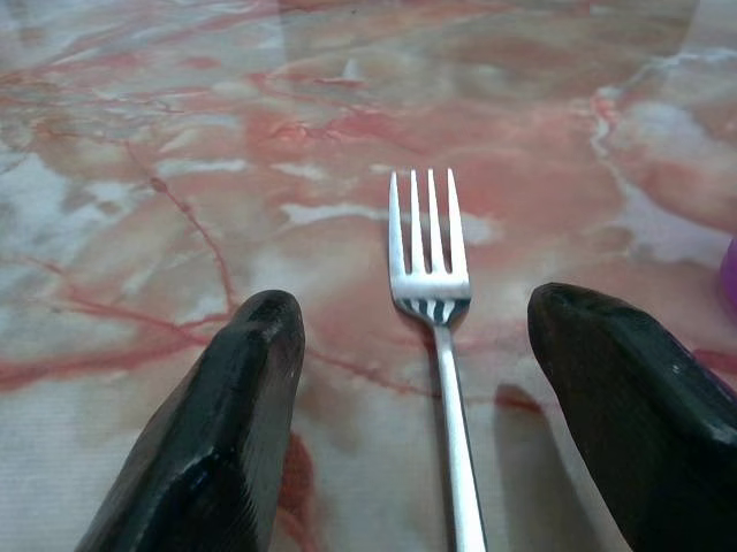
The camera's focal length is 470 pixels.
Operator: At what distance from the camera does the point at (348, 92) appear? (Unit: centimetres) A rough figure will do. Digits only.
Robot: 24
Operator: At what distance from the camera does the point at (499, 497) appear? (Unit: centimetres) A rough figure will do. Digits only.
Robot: 10
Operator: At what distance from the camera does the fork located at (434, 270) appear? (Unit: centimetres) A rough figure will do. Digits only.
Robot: 14
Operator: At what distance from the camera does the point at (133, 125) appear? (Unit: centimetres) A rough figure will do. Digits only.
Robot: 23
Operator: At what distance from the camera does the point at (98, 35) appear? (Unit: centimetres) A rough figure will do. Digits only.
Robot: 33
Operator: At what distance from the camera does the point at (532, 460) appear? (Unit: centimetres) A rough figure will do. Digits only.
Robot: 10
